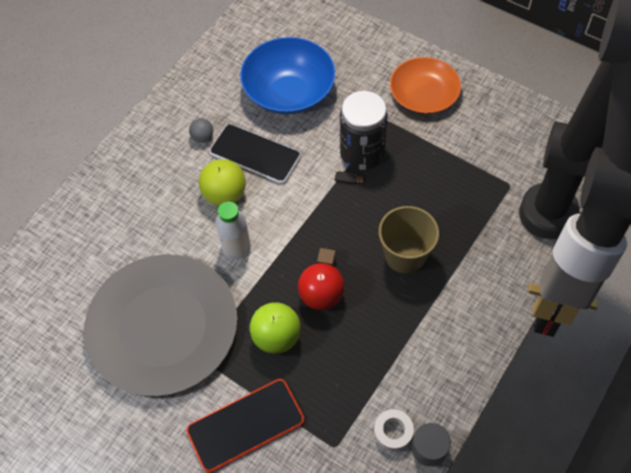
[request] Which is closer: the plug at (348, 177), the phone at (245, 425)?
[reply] phone
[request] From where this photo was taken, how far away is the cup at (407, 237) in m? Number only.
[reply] 1.34
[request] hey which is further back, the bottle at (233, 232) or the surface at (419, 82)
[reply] surface at (419, 82)
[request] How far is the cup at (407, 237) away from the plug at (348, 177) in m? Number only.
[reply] 0.15
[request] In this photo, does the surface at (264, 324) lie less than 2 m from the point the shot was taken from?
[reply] yes
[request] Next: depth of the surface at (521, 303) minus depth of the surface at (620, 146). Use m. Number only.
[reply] 0.41
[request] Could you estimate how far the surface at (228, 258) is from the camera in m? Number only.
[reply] 1.34
